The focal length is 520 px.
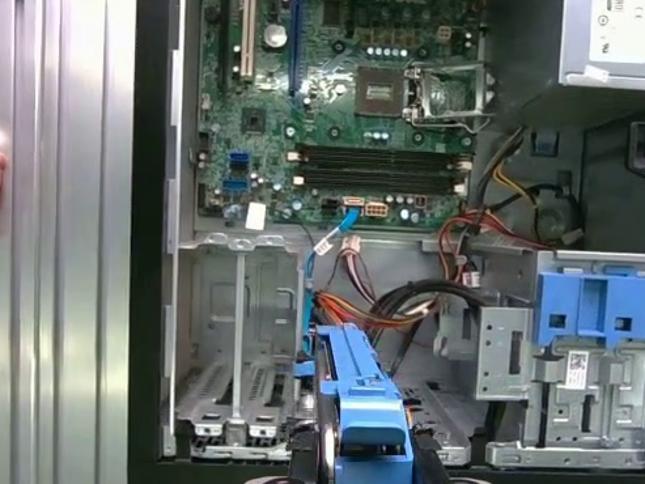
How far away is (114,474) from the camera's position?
1.578 ft

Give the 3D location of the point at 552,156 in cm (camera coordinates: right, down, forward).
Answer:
(21.3, -7.9, 47.7)

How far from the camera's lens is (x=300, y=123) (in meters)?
0.46

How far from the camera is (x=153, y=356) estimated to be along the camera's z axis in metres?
0.31

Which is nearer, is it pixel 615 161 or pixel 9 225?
pixel 615 161

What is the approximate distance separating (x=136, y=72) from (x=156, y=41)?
2.1cm

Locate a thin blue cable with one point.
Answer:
[308,314]

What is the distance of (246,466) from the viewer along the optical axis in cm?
31.3

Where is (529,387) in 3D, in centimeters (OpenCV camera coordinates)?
(13.4, 9.4, 32.8)

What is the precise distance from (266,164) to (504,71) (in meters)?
0.21

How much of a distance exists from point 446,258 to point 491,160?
96mm

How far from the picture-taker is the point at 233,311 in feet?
1.57

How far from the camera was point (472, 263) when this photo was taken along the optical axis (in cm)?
43.5

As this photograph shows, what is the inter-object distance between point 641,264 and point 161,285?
0.985 ft

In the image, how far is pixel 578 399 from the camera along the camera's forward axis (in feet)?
1.08

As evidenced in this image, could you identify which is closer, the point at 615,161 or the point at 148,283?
the point at 148,283

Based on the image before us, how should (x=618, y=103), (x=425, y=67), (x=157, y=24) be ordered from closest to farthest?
(x=157, y=24) < (x=618, y=103) < (x=425, y=67)

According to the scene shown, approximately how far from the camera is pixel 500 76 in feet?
1.40
